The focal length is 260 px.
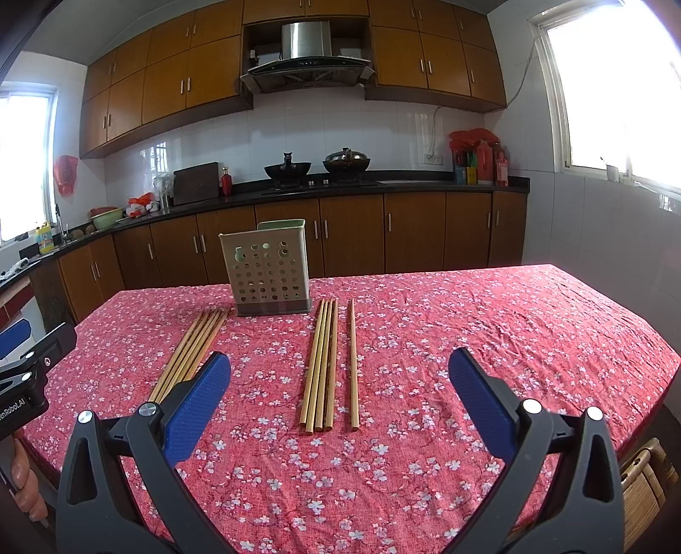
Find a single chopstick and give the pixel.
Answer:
[353,362]

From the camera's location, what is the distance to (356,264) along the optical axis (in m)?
1.62

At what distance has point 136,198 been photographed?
1677mm

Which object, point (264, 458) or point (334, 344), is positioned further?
point (334, 344)

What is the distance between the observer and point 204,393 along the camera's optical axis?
86 mm

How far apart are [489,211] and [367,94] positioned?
49.49 inches

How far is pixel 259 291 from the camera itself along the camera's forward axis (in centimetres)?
40.8

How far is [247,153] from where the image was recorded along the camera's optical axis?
179.9 cm

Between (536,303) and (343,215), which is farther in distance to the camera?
(343,215)

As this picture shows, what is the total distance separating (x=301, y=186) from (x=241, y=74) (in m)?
0.93

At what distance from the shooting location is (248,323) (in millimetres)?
401

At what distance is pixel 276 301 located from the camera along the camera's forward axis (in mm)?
416

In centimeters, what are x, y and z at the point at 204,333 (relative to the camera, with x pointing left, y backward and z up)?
(21.2, -36.5, -8.8)

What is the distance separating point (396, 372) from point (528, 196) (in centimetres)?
199.5

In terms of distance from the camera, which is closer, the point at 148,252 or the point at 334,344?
the point at 334,344

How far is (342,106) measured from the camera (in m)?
1.75

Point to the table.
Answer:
(490, 333)

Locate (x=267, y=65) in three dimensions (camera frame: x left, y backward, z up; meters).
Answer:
(0.448, -1.200, 1.314)

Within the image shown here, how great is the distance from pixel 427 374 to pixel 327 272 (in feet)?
4.47
